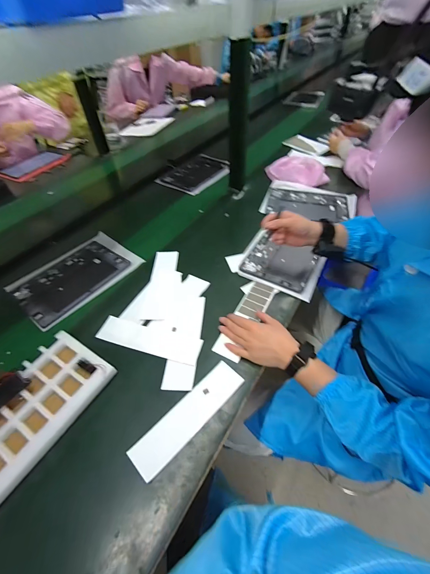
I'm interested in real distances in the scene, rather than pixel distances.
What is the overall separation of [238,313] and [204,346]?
0.11 m

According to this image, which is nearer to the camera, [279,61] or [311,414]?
[311,414]

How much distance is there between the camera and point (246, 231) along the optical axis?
2.523 ft

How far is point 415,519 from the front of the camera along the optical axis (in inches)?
34.60

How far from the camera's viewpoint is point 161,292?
635mm

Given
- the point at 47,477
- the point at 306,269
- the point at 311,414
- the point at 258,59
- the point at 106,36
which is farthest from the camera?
the point at 258,59

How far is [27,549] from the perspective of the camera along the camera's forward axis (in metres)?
0.35

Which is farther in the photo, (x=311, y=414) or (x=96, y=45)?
(x=96, y=45)

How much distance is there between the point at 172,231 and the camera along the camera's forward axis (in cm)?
79.1

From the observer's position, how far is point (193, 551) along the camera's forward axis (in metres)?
0.26

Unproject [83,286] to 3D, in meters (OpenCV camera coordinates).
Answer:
(-0.324, -0.001, 0.657)

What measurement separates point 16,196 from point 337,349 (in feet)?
3.90

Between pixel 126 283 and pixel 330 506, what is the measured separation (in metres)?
1.00

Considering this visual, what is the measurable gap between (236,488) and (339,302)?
0.75 m

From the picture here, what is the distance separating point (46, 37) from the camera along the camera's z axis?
1330mm

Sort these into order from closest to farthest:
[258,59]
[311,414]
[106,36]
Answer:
[311,414]
[106,36]
[258,59]

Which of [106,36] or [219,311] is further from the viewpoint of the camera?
[106,36]

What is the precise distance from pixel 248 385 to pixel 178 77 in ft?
6.46

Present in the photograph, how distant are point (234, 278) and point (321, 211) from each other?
403 millimetres

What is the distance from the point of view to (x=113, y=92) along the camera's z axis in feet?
5.11

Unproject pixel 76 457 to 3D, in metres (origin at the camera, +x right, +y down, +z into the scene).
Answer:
(-0.217, 0.265, 0.416)

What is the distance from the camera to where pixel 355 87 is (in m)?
0.27

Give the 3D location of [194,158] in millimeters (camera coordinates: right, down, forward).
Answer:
(-87, -542, 1122)
